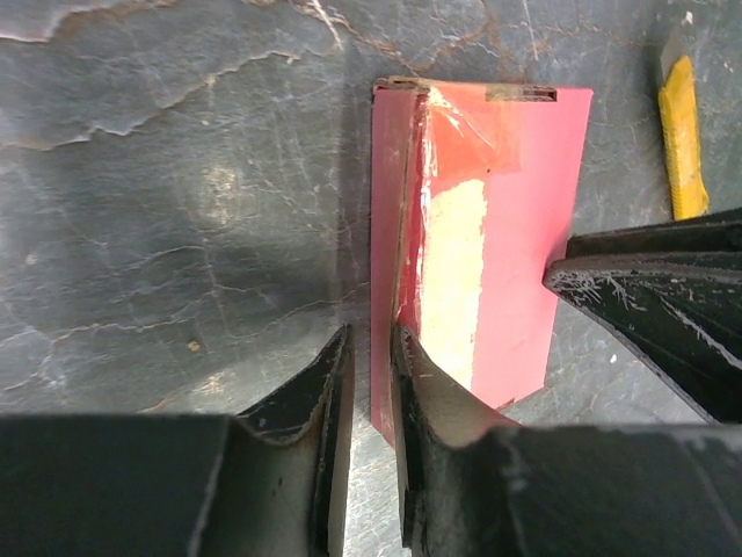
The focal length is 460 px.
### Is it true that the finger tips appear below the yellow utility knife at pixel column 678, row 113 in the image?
Yes.

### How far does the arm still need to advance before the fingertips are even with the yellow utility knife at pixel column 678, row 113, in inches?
5.2 in.

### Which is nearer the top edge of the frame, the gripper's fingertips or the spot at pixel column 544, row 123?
The spot at pixel column 544, row 123.

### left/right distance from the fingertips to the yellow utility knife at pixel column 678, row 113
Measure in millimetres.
Right by 157 mm.

